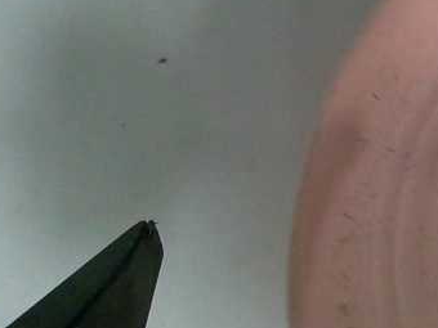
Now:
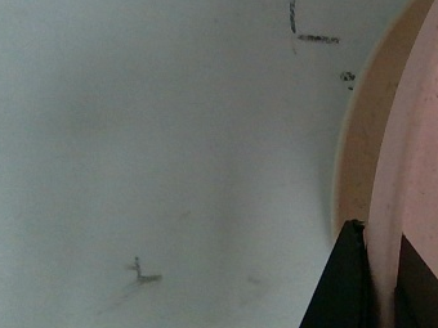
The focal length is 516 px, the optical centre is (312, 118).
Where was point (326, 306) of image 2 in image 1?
on the gripper
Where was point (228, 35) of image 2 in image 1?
out of view
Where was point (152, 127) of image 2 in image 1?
out of view
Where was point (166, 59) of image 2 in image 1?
out of view
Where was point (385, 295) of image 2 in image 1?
on the gripper
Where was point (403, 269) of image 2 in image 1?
on the gripper
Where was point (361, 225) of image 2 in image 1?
on the gripper
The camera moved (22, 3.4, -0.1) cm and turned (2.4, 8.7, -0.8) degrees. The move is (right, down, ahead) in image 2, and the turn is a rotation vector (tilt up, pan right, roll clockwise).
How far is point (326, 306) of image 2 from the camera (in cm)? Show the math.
Match in image 1: it moves with the camera, so can't triangulate
Estimated depth ~ 7.5 cm
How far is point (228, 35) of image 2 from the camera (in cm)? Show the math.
Match in image 1: out of view, so can't triangulate
Estimated depth ~ 18.2 cm
